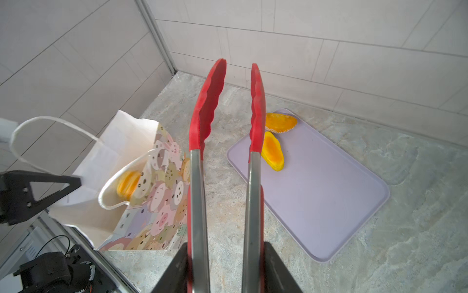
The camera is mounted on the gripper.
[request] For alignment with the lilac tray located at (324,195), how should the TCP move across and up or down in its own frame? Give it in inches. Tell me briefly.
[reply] Shift 10.6 inches right and 7.7 inches down.
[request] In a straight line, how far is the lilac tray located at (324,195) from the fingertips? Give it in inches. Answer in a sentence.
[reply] The straight-line distance between the gripper tips and the lilac tray located at (324,195) is 17.3 inches.
